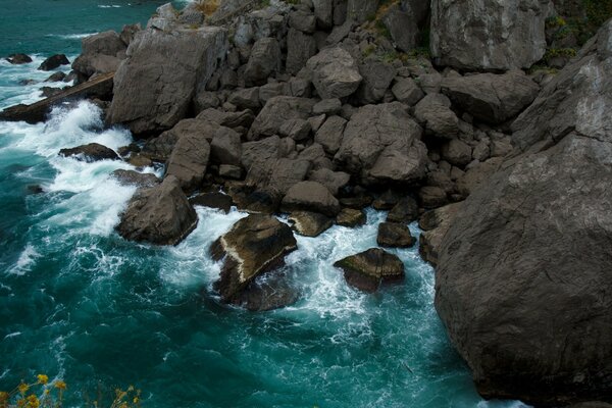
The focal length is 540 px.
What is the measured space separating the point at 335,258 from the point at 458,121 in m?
9.60

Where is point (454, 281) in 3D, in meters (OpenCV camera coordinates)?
(4.22, 2.19, 15.38)

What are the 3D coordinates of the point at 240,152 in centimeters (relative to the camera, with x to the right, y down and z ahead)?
(-319, -250, 2623)

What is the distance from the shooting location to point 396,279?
1988cm

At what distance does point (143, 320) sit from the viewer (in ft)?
59.9

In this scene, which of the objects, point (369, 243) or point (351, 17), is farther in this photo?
point (351, 17)

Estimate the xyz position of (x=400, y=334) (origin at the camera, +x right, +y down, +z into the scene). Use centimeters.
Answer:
(310, 427, 1777)

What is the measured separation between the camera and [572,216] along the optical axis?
13.8 meters

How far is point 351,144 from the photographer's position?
2397 centimetres

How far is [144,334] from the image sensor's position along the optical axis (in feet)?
58.1

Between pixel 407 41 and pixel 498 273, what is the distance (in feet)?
64.5

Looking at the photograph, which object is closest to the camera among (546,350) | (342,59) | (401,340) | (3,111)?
(546,350)

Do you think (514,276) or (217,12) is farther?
(217,12)

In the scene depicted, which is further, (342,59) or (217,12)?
(217,12)

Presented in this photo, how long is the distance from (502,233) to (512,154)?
3285 millimetres

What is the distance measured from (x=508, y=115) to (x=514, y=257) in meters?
12.8

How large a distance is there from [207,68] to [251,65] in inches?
102

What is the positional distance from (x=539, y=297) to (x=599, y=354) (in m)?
2.16

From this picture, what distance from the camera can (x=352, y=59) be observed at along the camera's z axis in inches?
1133

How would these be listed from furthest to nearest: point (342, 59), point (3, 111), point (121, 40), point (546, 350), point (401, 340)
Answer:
point (121, 40), point (3, 111), point (342, 59), point (401, 340), point (546, 350)

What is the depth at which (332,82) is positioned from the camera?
27609mm

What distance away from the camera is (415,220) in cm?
2280

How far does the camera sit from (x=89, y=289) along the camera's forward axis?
1959 centimetres
